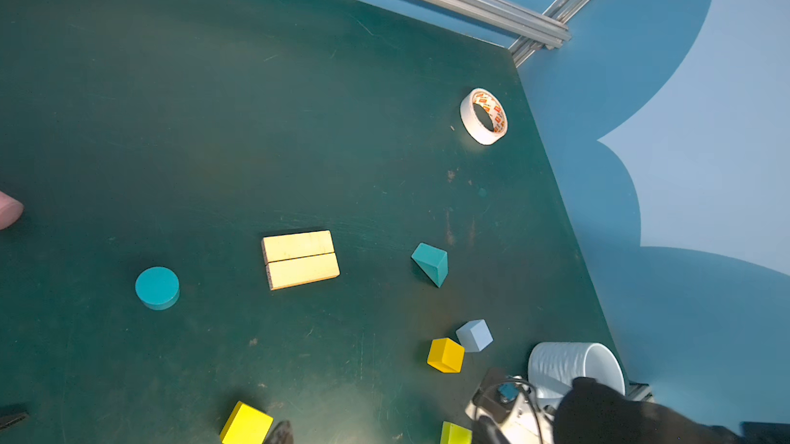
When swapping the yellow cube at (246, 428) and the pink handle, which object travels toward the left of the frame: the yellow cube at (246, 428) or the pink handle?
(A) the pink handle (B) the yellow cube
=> B
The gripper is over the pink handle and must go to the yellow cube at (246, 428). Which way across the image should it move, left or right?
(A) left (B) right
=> B
